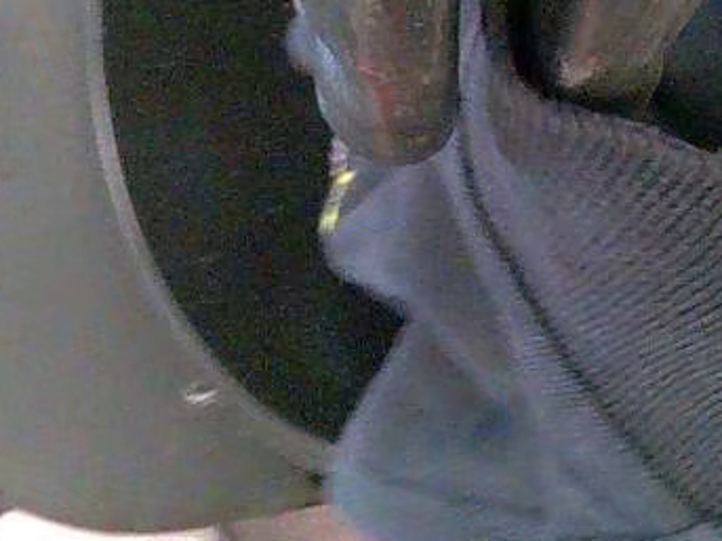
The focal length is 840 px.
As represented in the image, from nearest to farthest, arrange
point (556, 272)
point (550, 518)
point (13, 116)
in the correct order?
1. point (556, 272)
2. point (550, 518)
3. point (13, 116)

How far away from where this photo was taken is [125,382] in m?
0.374

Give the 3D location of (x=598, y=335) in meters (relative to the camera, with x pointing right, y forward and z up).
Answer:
(0.027, 0.096, -0.007)

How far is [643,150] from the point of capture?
75 mm

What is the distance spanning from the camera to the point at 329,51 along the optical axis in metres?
0.074

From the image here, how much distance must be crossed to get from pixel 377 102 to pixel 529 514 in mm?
77

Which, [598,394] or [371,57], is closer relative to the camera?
[371,57]

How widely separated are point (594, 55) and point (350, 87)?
2.3cm

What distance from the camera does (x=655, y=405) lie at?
3.89 inches

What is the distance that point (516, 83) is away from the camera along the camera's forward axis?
0.255 feet

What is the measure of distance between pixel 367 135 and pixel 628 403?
0.148ft

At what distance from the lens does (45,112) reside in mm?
342

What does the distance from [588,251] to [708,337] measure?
0.059 feet

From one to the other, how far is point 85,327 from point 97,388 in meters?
0.028

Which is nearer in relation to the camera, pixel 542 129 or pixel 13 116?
pixel 542 129

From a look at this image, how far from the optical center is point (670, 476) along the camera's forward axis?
0.342 ft

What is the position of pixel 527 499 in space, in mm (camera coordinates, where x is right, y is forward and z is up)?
(25, 129, -35)

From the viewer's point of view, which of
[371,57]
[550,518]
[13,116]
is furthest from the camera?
[13,116]

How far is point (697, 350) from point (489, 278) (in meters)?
0.027

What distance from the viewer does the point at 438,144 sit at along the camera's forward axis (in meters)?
0.094

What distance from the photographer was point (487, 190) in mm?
94

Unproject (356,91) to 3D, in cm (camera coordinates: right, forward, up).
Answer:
(0.0, 7.9, 1.7)

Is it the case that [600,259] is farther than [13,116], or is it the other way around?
[13,116]
